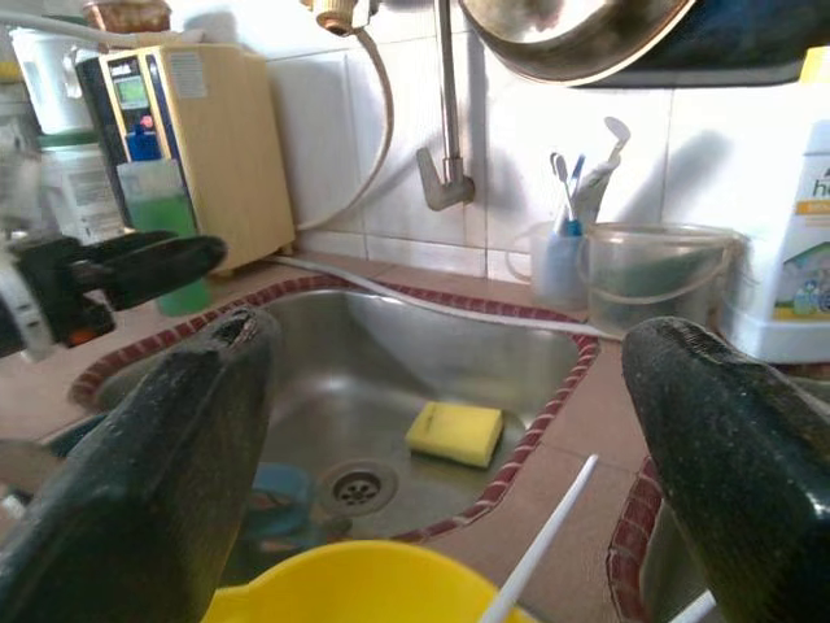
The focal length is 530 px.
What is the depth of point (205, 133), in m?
0.625
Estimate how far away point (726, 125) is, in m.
0.451
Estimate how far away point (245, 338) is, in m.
0.084
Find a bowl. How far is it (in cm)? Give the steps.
Position in the image: (363, 586)
Endpoints: (250, 581), (489, 581)
Size in pixels = 489 - 250 = 239 px
True size ≈ 8.1 cm
Distance = focal length * true size / size in pixels = 530 * 8.1 / 239 = 18.0 cm
